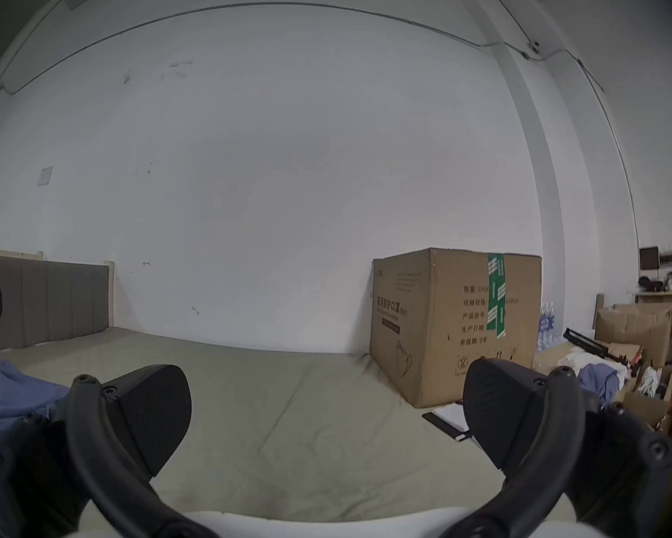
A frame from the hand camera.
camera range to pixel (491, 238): 1.40 m
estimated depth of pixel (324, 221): 1.25 m
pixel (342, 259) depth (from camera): 1.26 m
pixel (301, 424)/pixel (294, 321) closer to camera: pixel (301, 424)
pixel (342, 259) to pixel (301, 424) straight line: 0.85 m
